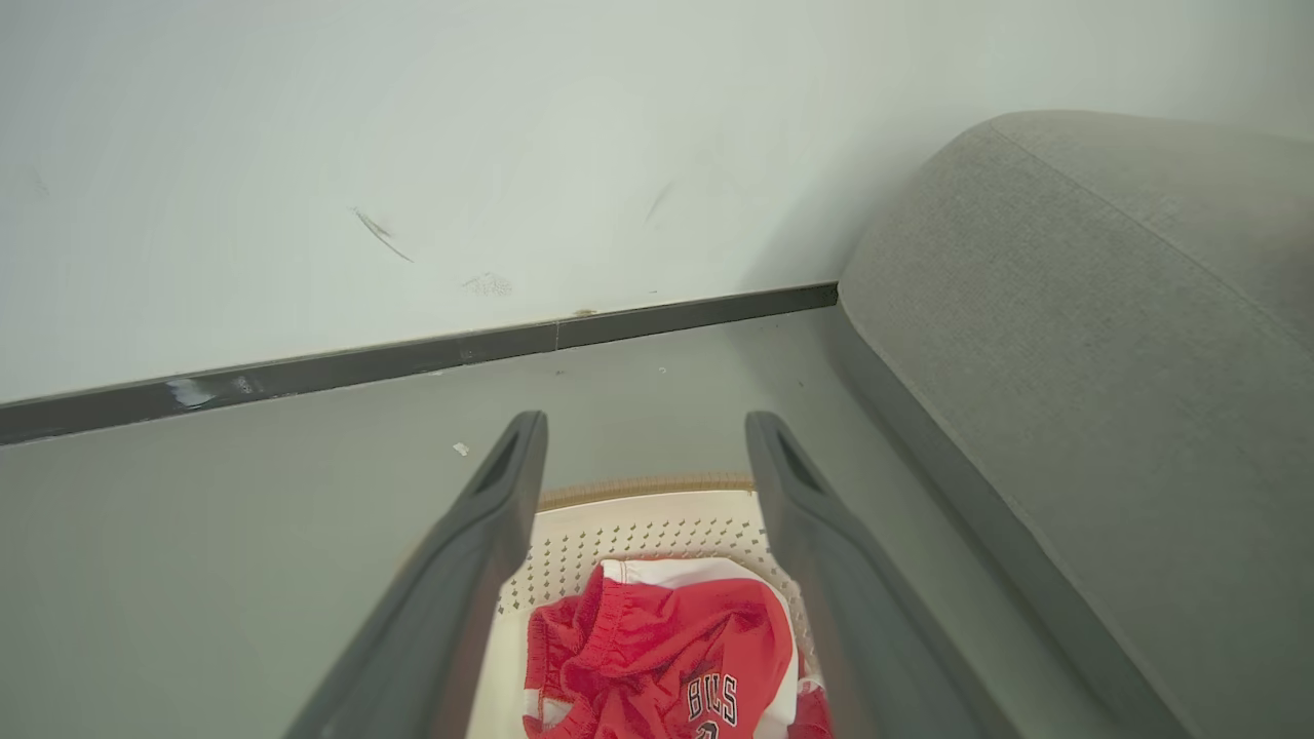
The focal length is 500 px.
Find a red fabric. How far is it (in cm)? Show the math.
Pixel: (636, 645)
Opposite edges: (529, 652), (790, 652)
Span in the image = 790 - 529 = 261 px
Real span ≈ 17.6 cm
Depth = focal length * real span / span in the image = 500 * 17.6 / 261 = 33.7 cm
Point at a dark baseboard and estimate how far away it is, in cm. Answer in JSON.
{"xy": [486, 350], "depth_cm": 54.1}
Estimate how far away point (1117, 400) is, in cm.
32.8
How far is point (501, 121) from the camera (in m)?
0.372
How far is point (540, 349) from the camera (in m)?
0.567
